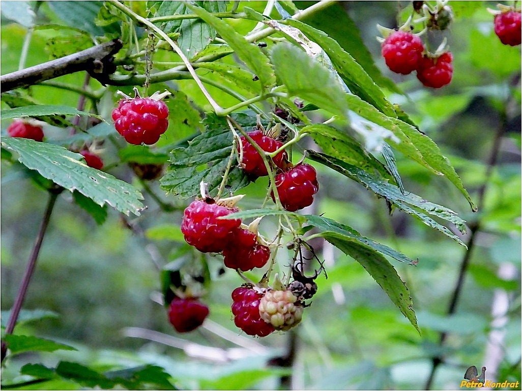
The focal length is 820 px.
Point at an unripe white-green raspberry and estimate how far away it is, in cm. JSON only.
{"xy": [280, 309], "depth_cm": 23.5}
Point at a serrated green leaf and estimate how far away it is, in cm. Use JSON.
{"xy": [396, 196], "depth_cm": 24.1}
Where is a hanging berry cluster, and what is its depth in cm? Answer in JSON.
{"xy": [248, 243], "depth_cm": 24.1}
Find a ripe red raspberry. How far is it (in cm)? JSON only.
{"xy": [207, 226], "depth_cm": 23.2}
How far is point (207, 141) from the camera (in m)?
0.259
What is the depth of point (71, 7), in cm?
33.8
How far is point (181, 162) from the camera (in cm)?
25.9
